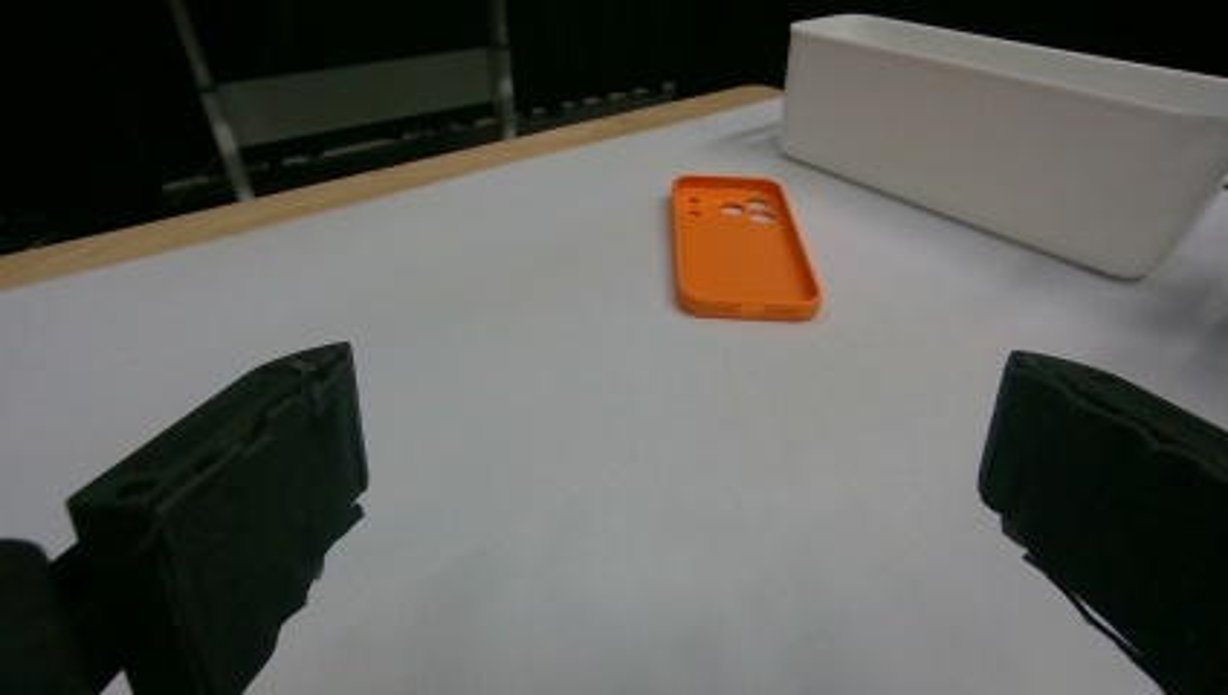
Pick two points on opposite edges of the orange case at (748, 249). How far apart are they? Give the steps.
Real size ≈ 7.6 cm
Edge pixels: (676, 249), (803, 249)
Size in pixels = 803 - 676 = 127 px
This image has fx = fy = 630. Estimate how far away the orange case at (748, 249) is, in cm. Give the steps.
Distance from the camera = focal length · real size / size in pixels = 630 · 7.6 / 127 = 37.7 cm
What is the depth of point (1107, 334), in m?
0.320
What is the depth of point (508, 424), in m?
0.258
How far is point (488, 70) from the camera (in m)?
1.845
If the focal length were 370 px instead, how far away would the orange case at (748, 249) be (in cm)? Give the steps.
Distance from the camera = focal length · real size / size in pixels = 370 · 7.6 / 127 = 22.1 cm
